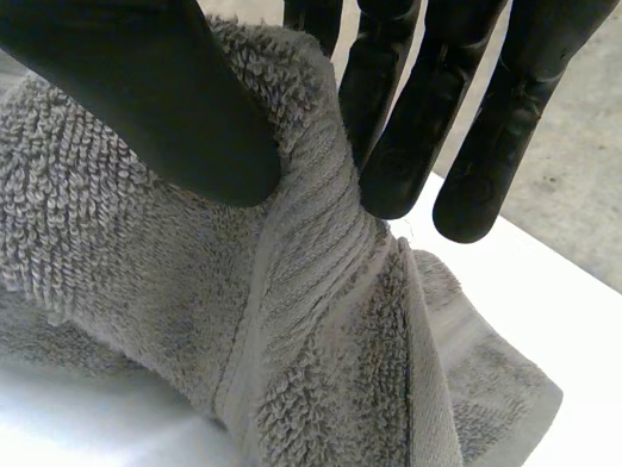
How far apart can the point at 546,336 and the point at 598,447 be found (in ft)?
0.359

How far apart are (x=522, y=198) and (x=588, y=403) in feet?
1.037

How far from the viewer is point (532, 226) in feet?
2.065

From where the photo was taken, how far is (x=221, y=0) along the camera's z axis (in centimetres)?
86.3

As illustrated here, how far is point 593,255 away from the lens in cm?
59.3

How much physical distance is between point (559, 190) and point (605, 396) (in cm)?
29.2

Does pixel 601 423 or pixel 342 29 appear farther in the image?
pixel 342 29

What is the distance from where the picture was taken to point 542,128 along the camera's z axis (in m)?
0.597

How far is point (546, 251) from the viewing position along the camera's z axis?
0.587m

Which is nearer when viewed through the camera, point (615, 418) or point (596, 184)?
point (615, 418)

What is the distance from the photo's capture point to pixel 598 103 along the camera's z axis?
21.90 inches

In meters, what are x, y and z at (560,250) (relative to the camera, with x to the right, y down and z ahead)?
(0.332, 0.023, 0.614)

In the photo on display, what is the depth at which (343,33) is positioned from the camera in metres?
0.731

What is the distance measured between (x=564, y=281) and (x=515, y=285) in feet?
0.321

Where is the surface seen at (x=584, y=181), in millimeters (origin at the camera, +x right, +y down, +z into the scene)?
(346, -65, 583)

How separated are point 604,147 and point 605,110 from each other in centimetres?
4.4

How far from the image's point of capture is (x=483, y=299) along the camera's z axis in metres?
0.444

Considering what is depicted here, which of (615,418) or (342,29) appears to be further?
(342,29)

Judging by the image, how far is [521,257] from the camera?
550 millimetres

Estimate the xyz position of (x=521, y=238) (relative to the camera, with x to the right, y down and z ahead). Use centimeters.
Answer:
(26.9, 0.7, 59.5)

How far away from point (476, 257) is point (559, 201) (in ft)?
0.619
